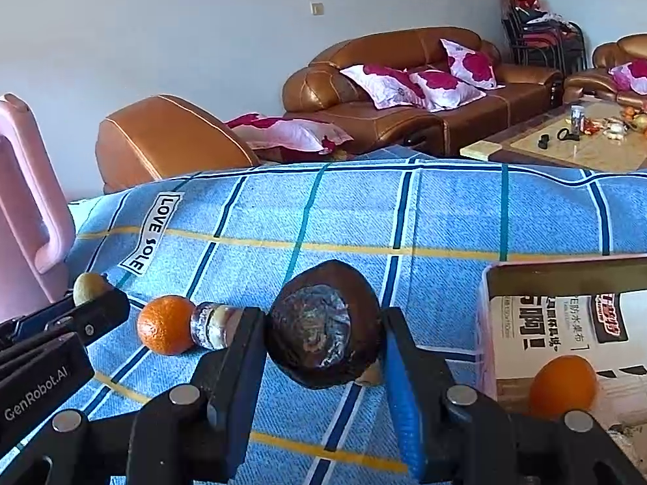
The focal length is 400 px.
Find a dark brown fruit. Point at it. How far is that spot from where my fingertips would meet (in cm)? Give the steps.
Where the fingertips would meet: at (321, 324), depth ≈ 12.9 cm
Dark brown fruit: at (326, 329), depth ≈ 10.7 cm
Ahead = object depth − fingertip depth = 10.7 − 12.9 = -2.2 cm
Right of the fingertips ≈ 0.1 cm
Down from the fingertips ≈ -0.5 cm
Total distance = √(ahead² + right² + down²) = √((-2.2)² + 0.1² + (-0.5)²) = 2.3 cm
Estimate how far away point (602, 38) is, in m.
2.916
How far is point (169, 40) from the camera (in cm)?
205.3
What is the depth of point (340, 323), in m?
0.107
